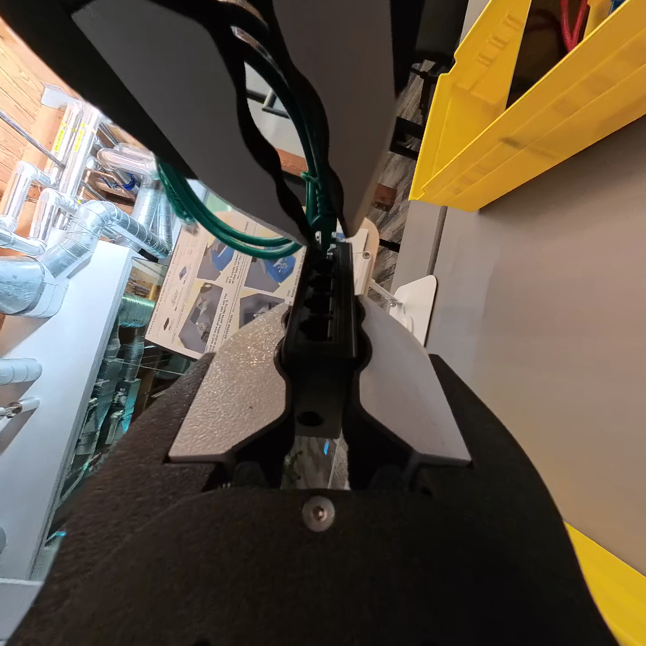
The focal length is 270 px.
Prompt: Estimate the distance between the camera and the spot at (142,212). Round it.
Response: 308 cm.

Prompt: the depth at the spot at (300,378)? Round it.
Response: 9 cm.

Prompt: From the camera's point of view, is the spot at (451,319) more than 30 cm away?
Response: Yes.

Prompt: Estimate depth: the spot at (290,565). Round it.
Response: 4 cm.

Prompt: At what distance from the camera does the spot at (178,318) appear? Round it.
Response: 52 cm.

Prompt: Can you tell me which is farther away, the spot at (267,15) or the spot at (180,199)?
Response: The spot at (180,199).

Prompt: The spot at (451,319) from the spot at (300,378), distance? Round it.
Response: 38 cm.

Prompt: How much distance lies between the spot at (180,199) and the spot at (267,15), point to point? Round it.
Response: 8 cm.

